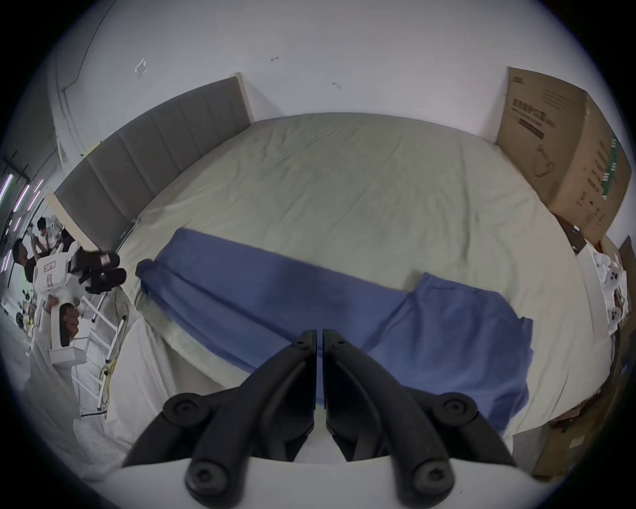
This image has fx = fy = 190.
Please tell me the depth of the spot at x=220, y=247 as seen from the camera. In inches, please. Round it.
12 in
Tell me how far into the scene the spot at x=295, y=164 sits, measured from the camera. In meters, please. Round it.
0.47 m
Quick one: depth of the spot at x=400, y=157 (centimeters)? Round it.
45 cm
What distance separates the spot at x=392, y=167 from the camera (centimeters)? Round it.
41 cm
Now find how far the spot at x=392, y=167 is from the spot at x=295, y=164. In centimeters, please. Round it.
25 cm
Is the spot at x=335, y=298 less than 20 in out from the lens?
yes
